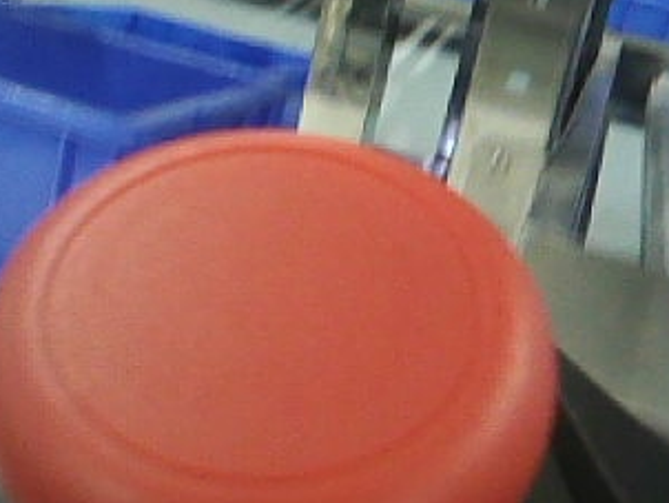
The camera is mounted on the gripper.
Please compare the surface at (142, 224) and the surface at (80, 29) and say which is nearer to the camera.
surface at (142, 224)

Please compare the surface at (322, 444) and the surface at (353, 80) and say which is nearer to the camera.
surface at (322, 444)

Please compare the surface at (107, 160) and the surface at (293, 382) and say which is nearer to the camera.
surface at (293, 382)

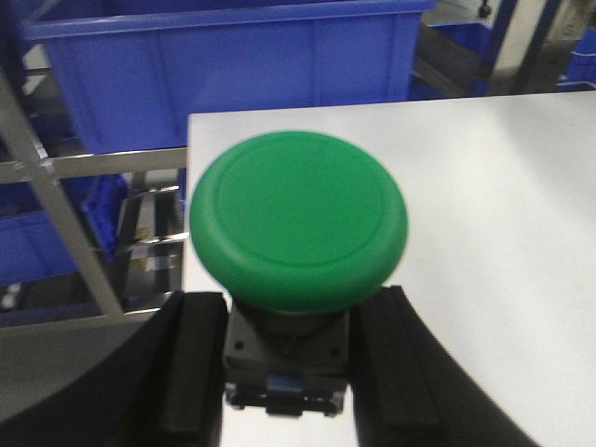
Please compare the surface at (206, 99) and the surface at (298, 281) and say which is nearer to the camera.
surface at (298, 281)

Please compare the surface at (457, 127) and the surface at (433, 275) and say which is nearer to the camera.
surface at (433, 275)

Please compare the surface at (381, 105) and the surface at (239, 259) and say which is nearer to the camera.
surface at (239, 259)

